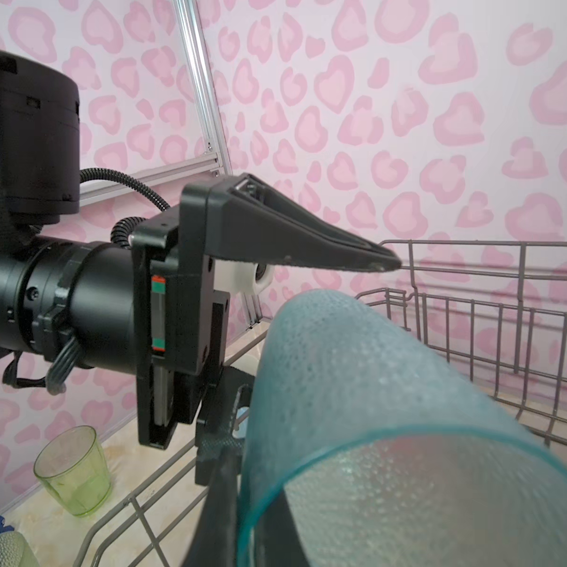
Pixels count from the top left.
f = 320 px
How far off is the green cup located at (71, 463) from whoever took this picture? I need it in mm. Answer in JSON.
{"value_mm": 449}
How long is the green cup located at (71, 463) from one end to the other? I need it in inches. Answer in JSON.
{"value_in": 4.4}
